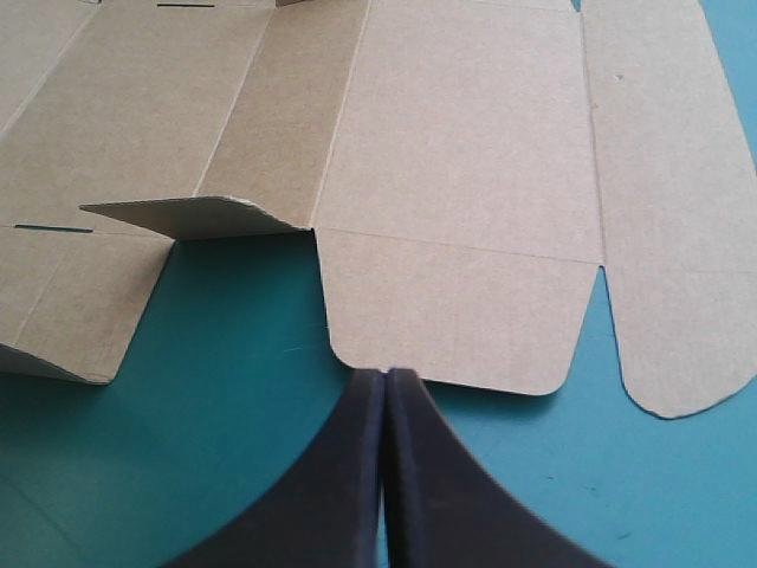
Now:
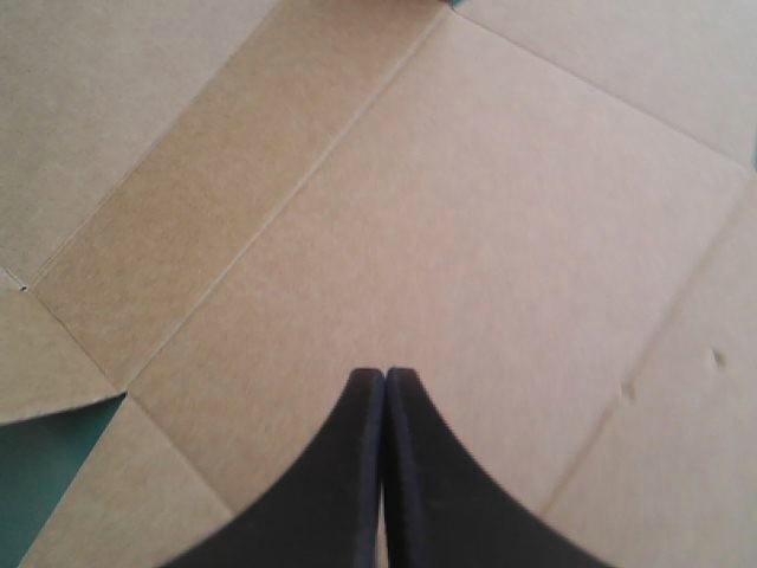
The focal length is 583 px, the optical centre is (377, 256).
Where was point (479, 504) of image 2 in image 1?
on the gripper
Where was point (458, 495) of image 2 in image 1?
on the gripper
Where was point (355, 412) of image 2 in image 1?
on the gripper
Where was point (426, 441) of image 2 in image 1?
on the gripper
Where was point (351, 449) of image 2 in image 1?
on the gripper
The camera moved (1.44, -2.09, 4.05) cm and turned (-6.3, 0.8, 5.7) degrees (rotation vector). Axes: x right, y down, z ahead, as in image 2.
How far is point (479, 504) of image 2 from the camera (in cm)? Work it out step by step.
In image 1: it moves with the camera, so can't triangulate
Estimated depth ≈ 7.3 cm
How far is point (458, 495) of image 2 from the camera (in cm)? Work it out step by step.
In image 1: it moves with the camera, so can't triangulate
Estimated depth ≈ 7.5 cm
